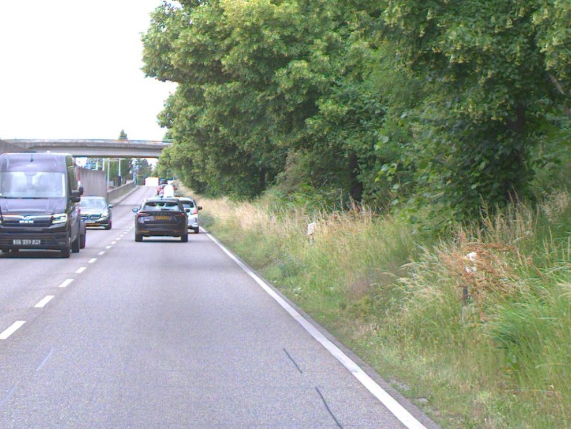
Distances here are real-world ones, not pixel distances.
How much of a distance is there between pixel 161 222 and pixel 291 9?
82.8ft

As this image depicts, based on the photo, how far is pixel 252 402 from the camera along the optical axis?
48.6 feet

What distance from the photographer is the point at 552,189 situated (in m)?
24.4

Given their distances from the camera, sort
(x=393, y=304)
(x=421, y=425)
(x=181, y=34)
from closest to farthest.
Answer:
(x=421, y=425), (x=393, y=304), (x=181, y=34)

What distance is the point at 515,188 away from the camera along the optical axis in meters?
23.1

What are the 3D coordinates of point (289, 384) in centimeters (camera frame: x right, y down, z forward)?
(3, 138, 1613)

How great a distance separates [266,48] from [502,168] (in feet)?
58.9

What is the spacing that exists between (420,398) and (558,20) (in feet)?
23.0

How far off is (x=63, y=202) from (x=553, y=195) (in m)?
25.7

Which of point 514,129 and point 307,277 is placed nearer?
point 514,129

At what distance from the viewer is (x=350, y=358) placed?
18743mm

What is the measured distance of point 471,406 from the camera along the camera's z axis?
1426 cm

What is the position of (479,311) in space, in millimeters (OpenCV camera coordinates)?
(1717, 856, 17613)

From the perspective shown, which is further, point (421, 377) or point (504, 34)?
point (504, 34)

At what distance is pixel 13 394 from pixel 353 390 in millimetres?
2703

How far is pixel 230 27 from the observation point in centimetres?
4158

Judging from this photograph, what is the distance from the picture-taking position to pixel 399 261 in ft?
90.8

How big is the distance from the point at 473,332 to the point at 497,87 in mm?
4418

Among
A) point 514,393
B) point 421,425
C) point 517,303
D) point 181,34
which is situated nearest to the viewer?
point 421,425

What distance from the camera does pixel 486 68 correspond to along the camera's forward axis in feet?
75.0

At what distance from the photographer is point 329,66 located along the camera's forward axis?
40.4 meters

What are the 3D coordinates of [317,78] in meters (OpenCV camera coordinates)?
(0.65, -2.73, 40.13)
